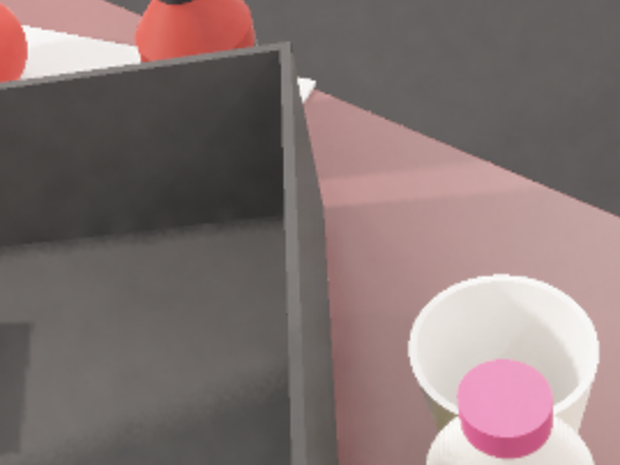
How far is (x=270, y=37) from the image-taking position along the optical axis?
6.815ft

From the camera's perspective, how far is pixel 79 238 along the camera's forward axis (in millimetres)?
708

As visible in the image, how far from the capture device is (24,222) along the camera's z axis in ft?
2.286

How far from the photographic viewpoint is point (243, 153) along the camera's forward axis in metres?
0.662

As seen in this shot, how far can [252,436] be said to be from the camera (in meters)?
0.608
